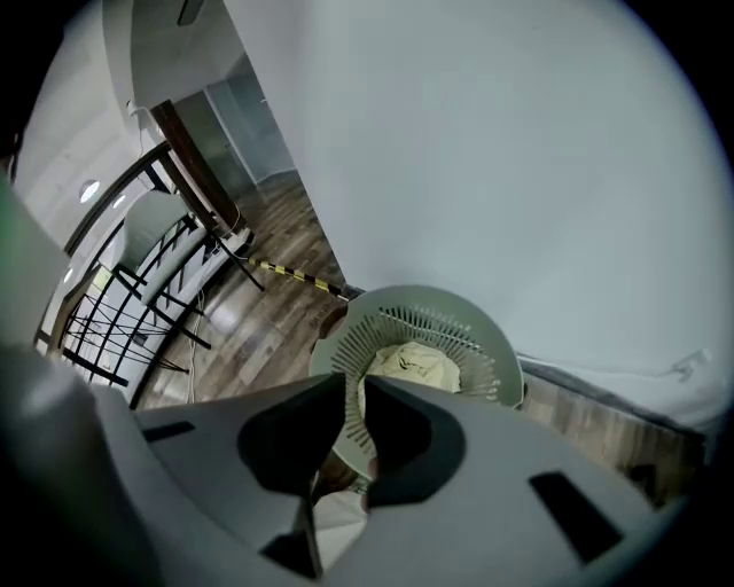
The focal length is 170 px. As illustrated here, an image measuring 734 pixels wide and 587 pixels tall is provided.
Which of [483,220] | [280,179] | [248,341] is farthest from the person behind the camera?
[280,179]

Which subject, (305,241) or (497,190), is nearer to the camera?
(497,190)

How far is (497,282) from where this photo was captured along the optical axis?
0.263 m

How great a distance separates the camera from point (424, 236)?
291 mm

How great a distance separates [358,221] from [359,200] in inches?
2.22

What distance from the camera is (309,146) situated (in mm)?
256

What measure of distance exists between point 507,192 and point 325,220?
1.260 feet

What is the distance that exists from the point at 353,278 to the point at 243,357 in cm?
61.6

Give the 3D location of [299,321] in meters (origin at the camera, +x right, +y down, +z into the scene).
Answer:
(-0.256, 0.125, 0.726)

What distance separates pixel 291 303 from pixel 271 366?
11.92 inches

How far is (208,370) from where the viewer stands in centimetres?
66.7

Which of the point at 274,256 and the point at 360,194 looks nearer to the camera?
the point at 360,194

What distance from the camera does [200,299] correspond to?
99.2 cm

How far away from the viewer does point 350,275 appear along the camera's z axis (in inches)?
23.47

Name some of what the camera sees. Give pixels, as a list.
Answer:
- crumpled pale yellow cloth [415,365]
- basket [487,335]
- wall [516,149]

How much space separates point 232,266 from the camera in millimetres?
1151

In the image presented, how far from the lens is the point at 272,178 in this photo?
2878 millimetres

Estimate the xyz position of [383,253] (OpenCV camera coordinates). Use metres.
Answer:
(0.058, -0.092, 0.397)
